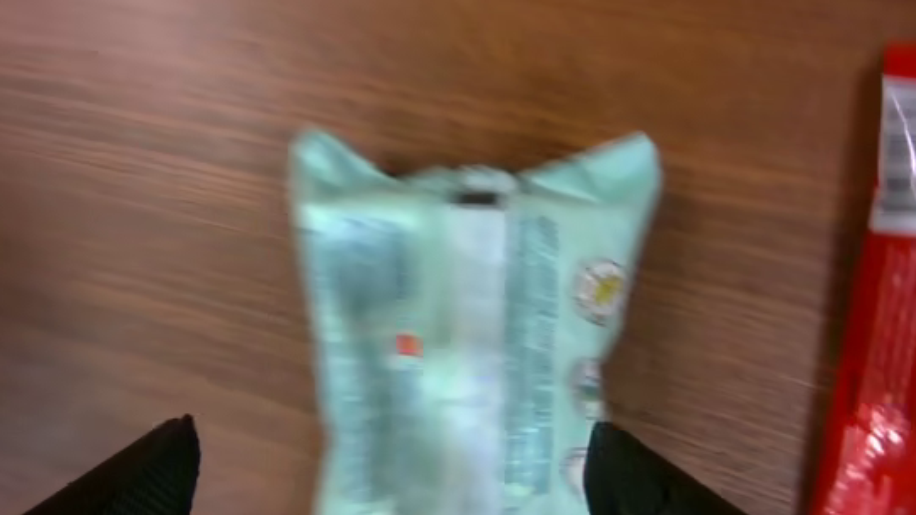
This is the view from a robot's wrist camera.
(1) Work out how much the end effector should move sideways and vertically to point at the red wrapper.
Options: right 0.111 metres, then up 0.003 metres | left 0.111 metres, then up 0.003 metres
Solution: right 0.111 metres, then up 0.003 metres
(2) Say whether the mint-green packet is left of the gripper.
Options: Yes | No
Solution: No
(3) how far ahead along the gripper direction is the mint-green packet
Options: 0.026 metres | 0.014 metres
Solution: 0.026 metres
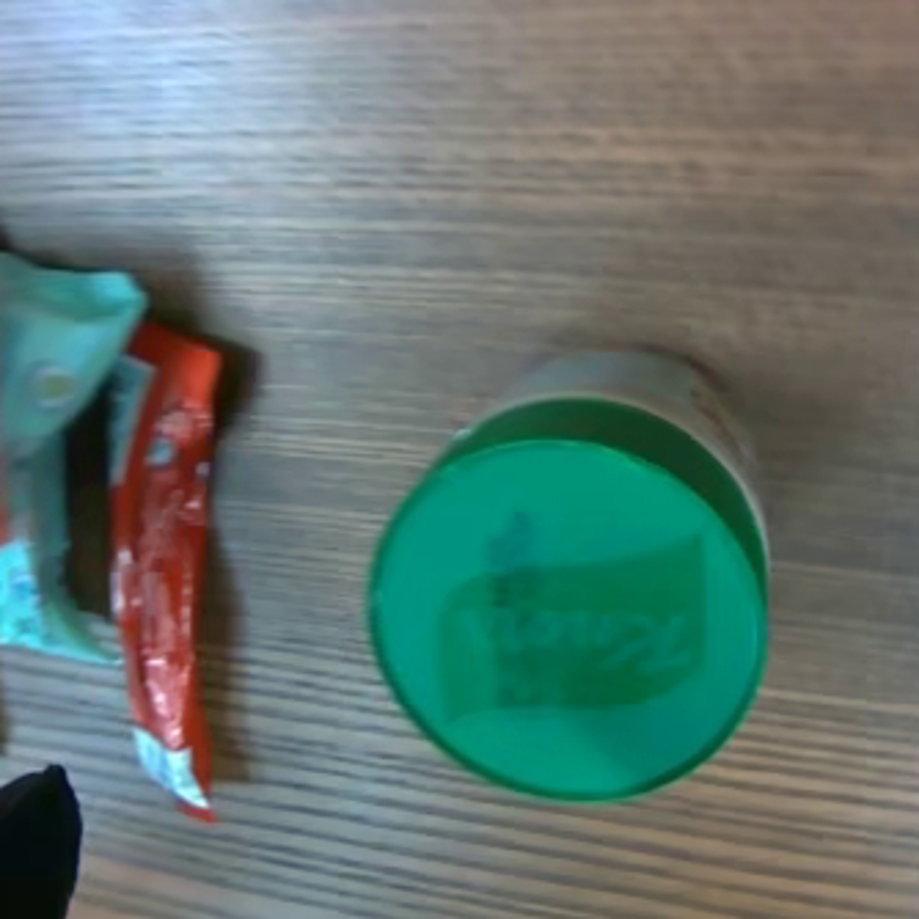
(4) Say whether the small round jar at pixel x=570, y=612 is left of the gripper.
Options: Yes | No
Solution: No
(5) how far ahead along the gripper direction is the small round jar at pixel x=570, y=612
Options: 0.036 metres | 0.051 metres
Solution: 0.051 metres
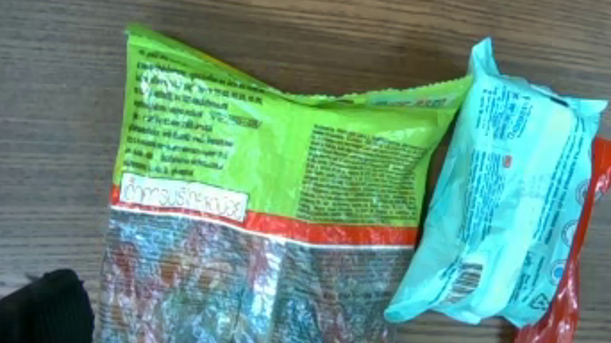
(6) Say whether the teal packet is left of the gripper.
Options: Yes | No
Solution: No
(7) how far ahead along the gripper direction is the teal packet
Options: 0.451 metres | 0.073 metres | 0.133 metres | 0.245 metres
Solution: 0.133 metres
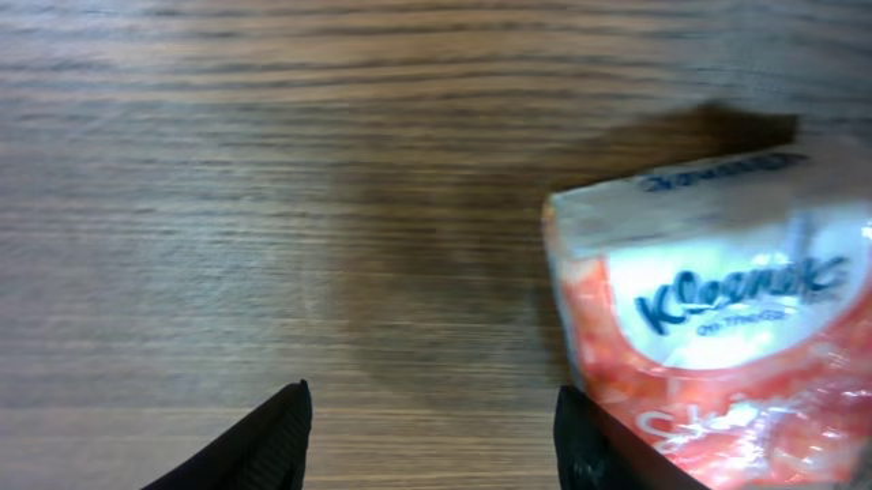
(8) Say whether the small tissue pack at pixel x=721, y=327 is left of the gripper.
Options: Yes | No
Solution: No
